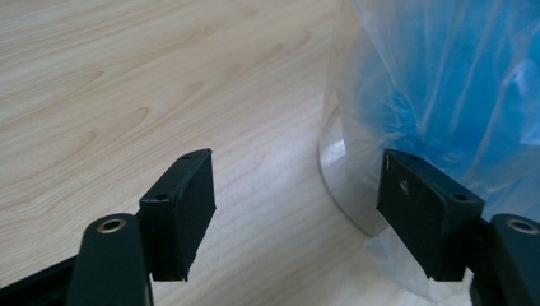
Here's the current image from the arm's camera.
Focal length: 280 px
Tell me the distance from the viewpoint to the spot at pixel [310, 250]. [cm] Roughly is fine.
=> That's 16 centimeters.
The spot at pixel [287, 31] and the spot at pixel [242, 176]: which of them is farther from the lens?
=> The farther one is the spot at pixel [287, 31].
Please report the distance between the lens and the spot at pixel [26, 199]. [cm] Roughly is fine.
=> I'd estimate 18 centimeters.
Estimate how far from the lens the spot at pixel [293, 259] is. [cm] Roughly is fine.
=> Approximately 16 centimeters.
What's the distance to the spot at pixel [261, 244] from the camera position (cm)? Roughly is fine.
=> I'd estimate 17 centimeters.
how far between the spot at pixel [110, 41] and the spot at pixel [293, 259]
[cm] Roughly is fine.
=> Looks like 25 centimeters.
